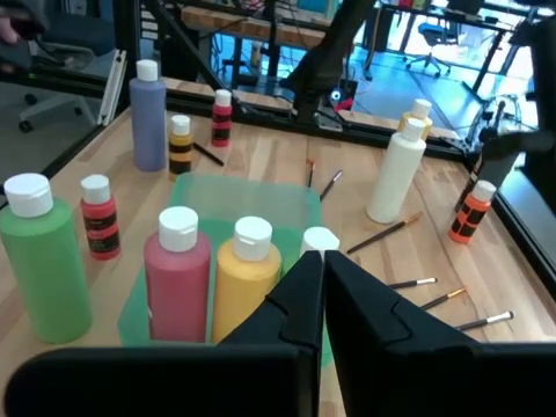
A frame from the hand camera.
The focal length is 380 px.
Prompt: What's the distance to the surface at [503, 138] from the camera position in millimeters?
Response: roughly 334 mm

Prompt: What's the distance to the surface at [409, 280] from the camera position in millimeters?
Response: roughly 492 mm

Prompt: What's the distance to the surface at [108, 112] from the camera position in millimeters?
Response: roughly 715 mm

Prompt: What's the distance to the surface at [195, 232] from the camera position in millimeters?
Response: roughly 275 mm

